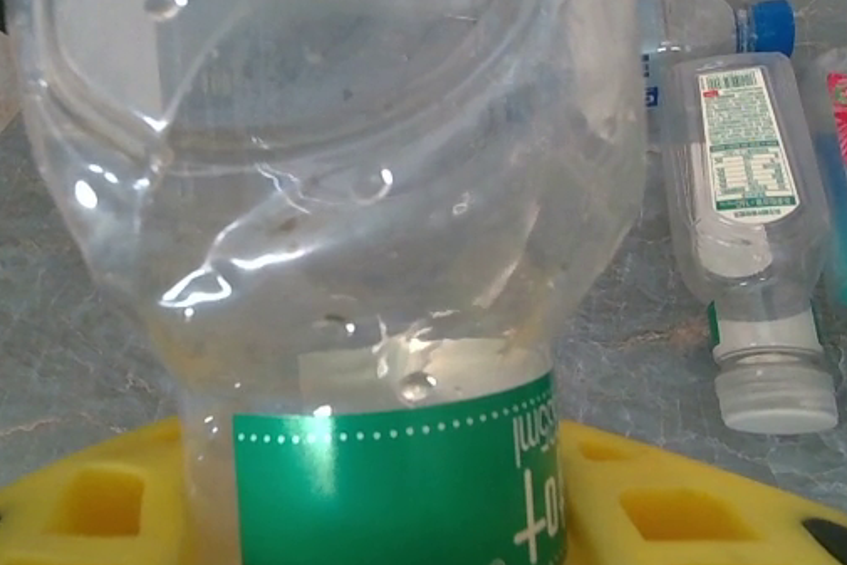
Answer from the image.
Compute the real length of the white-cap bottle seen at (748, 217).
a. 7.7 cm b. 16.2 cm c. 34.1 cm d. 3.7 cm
b
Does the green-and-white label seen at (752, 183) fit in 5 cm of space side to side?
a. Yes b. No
a
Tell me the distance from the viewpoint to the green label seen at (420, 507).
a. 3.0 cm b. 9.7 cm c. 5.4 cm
c
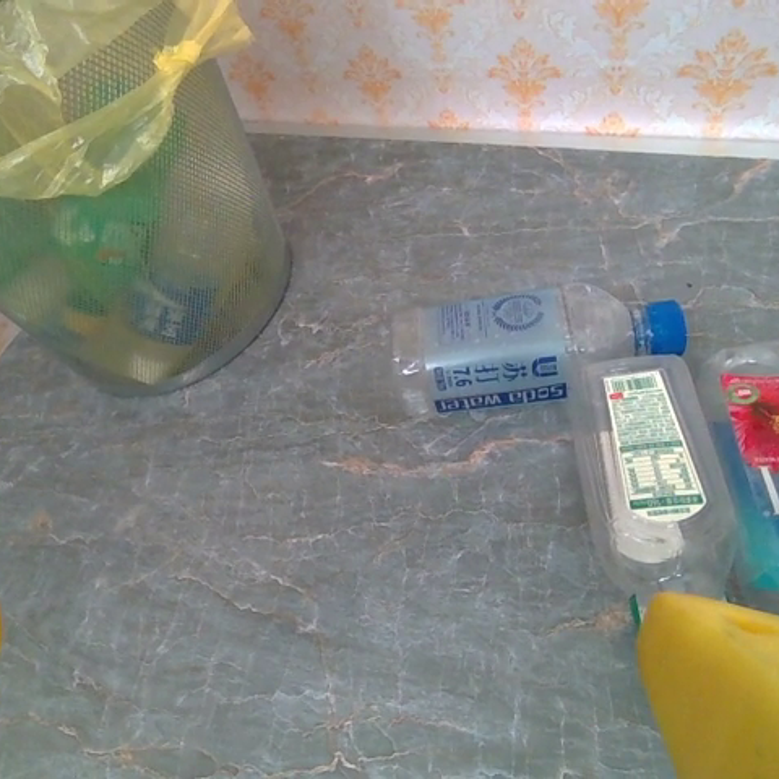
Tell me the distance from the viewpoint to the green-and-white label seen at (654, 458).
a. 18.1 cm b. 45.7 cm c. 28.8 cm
c
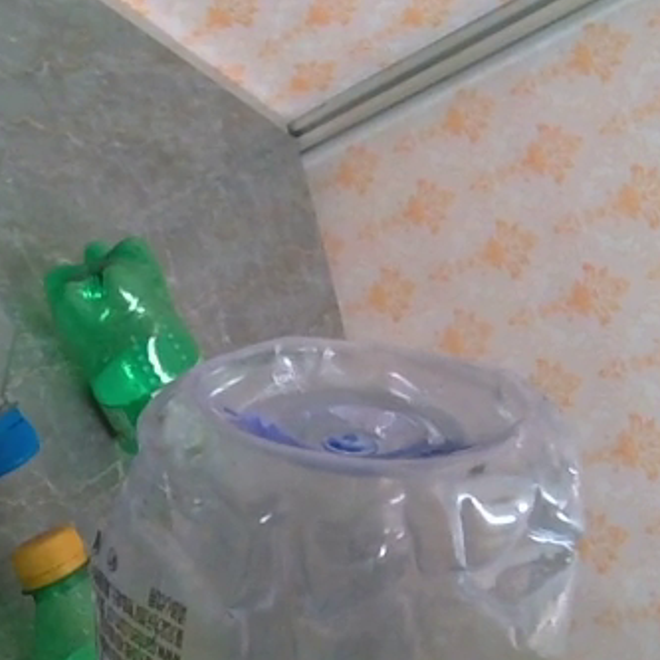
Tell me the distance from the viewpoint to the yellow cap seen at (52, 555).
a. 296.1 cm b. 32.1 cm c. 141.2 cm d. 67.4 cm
b
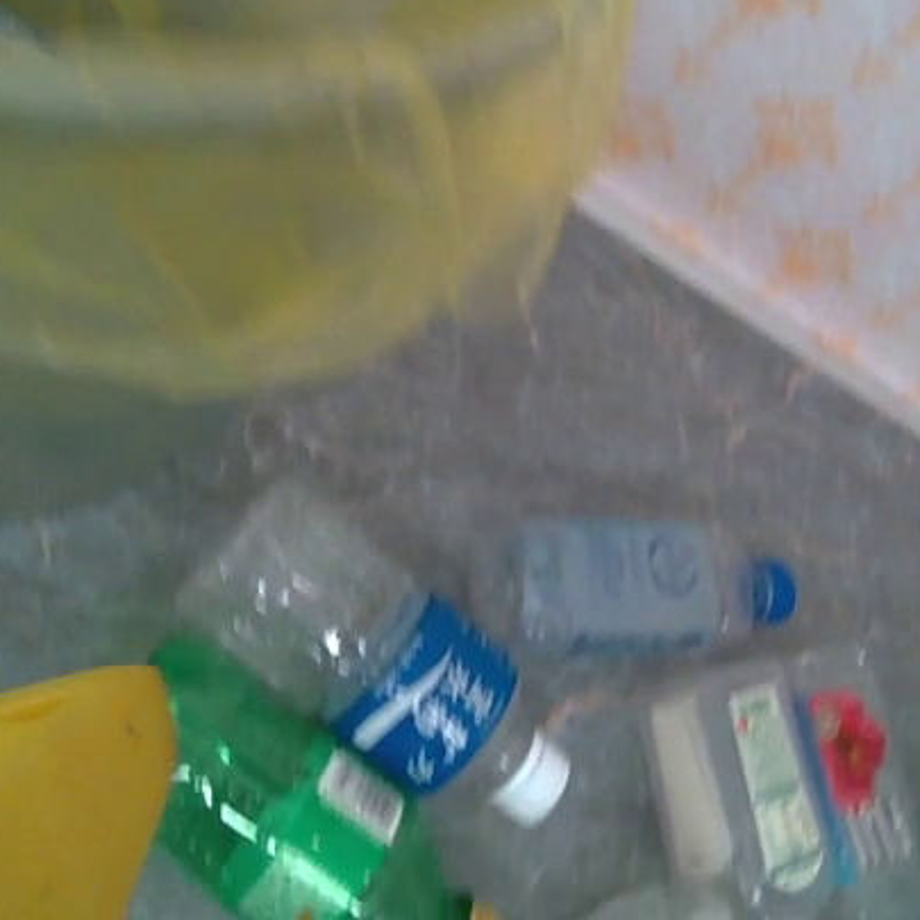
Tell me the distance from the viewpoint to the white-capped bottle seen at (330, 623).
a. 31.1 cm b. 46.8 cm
a
